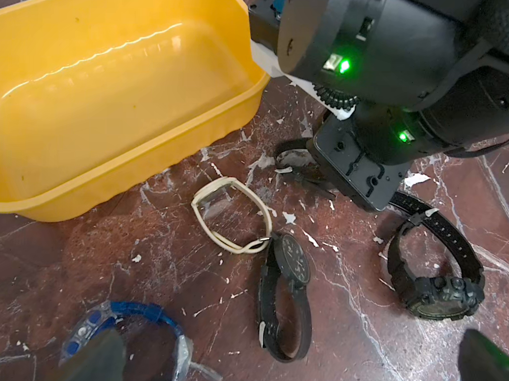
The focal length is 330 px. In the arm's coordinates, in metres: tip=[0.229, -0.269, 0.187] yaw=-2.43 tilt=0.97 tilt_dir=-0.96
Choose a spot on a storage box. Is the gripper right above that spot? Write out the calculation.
Storage box: at (52, 19)
Going straight down, the gripper lands at: (261, 349)
Error right in the picture ≈ -0.192 m
Error up in the picture ≈ 0.234 m
Picture right, in the arm's axes = (cos(yaw), sin(yaw)) = (cos(-2.43), sin(-2.43)) = (-0.757, -0.653)
Picture up, in the arm's axes = (-sin(yaw), cos(yaw)) = (0.653, -0.757)
Move = error right × picture right + error up × picture up = -0.192 × (-0.757, -0.653) + 0.234 × (0.653, -0.757) = (0.298, -0.052) m
Goal = tip + move = (0.229, -0.269) + (0.298, -0.052) = (0.527, -0.321) m
Distance to move = √(0.298² + (-0.052)²) = 0.303 m
Lined up (within 0.02 m)? 0.303 ≥ 0.02, so no
